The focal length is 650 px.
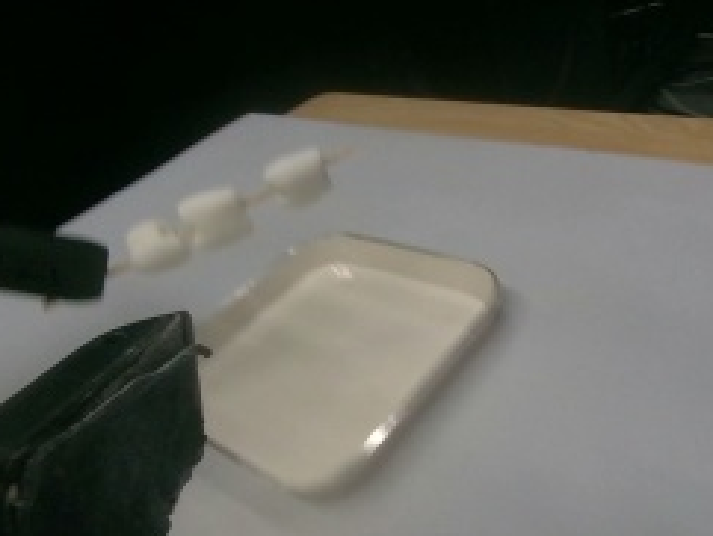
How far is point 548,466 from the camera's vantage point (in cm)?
24.0

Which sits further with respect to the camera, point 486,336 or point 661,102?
point 661,102

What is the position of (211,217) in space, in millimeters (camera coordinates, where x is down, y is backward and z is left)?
(-20, -276, 58)

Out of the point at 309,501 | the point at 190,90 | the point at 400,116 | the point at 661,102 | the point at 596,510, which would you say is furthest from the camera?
the point at 661,102

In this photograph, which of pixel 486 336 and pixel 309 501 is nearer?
pixel 309 501

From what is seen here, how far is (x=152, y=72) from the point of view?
1116 mm

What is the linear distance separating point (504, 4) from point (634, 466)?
149.4cm

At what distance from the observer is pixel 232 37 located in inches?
47.16

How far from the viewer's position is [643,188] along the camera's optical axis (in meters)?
0.371

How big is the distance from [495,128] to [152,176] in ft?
1.072

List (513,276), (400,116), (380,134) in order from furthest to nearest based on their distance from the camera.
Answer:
1. (400,116)
2. (380,134)
3. (513,276)

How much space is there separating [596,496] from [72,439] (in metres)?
0.207

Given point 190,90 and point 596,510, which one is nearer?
point 596,510

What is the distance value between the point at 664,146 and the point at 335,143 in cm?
27.2

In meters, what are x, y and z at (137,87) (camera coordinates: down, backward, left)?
(-0.289, -1.105, 0.345)

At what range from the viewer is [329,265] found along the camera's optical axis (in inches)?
16.04

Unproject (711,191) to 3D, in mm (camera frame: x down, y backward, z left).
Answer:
(-45, -348, -204)

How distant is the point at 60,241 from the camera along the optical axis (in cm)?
27.7

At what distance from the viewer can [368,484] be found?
0.263 metres

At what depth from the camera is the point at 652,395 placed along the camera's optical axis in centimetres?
25.0

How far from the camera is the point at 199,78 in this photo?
116.9 cm

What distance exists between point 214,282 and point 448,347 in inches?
8.08

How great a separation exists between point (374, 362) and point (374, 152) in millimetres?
255
